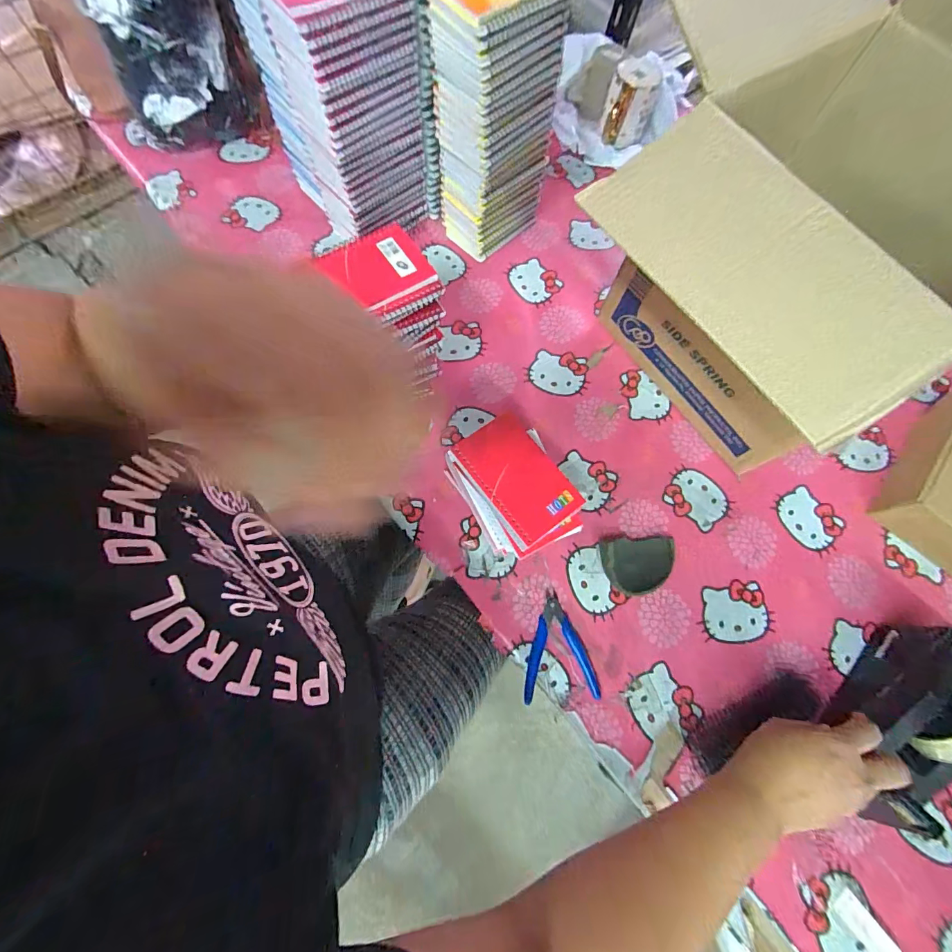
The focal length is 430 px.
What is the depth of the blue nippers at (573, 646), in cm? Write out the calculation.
Edge pixels: (548, 595), (599, 699)
Actual size ≈ 13.6 cm
Size in the image = √((599 − 548)² + (699 − 595)²) = 116 px
Depth = focal length × actual size / size in the image = 430 × 13.6 / 116 = 50.4 cm
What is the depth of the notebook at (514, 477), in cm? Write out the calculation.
Edge pixels: (478, 428), (553, 543)
Actual size ≈ 14.3 cm
Size in the image = √((553 − 478)² + (543 − 428)²) = 137 px
Depth = focal length × actual size / size in the image = 430 × 14.3 / 137 = 44.9 cm
